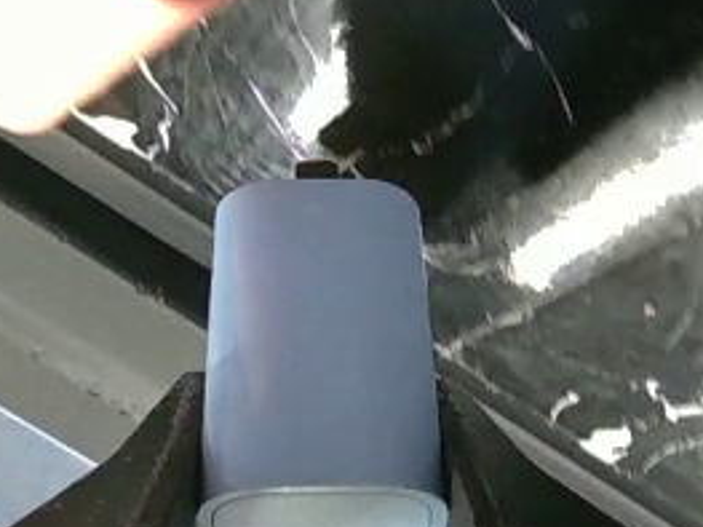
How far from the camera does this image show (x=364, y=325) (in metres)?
0.12

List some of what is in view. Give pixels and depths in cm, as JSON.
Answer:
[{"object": "pale blue plug", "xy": [319, 378], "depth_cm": 11.4}]

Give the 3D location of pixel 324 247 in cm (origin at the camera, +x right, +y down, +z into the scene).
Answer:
(-0.3, -0.2, 12.5)

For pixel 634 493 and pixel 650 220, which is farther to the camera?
pixel 634 493

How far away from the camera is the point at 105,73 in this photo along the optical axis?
111 millimetres

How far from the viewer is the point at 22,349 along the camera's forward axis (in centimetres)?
26.4

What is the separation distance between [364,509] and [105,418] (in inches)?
7.22

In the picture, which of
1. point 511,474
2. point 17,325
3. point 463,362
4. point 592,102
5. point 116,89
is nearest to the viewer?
point 511,474

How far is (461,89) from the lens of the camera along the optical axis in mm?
130

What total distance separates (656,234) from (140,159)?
86mm

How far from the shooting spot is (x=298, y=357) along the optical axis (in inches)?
4.55

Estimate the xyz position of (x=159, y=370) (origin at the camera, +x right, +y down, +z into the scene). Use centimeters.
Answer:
(-4.4, 2.4, 23.8)

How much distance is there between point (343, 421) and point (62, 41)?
4.9 centimetres

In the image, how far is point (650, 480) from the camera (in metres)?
0.19

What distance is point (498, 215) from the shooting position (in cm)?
14.7

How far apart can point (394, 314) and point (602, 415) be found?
7.3 centimetres

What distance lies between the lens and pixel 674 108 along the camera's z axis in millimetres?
119

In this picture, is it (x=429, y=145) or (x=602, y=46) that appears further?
(x=429, y=145)
